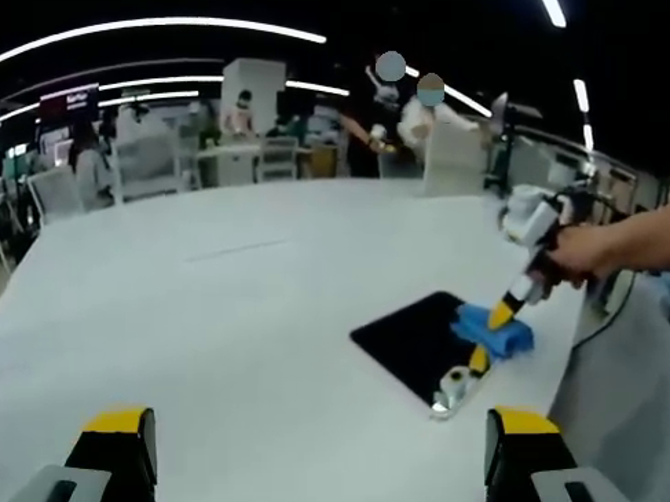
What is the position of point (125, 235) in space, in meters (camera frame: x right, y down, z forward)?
(-0.535, -0.054, 0.613)

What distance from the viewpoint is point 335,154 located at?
4438 mm

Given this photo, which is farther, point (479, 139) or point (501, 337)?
point (479, 139)

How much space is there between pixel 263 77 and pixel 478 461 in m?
5.058

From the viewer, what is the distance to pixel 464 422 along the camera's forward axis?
0.812 feet

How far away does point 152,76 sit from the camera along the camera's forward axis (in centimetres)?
338.5

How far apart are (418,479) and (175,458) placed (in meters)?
0.215

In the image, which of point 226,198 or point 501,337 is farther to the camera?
point 226,198

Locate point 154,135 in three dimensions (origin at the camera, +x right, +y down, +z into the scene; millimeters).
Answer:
(-1130, -782, 1515)

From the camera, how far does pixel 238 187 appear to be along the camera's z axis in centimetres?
114.5

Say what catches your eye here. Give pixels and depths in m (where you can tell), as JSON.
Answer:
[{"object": "white table", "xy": [229, 318], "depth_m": 0.373}, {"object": "mirror", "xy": [414, 339]}, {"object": "cleaning cloth", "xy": [494, 337], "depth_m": 0.349}]

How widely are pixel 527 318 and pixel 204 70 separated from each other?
5160 millimetres

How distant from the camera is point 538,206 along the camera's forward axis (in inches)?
12.57

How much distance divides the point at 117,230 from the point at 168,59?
459.5 cm

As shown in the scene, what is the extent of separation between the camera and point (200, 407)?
0.234 m

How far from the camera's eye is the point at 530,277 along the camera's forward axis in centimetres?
31.9

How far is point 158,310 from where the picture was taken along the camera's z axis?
36.5cm

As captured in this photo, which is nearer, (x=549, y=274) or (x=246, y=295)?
(x=549, y=274)
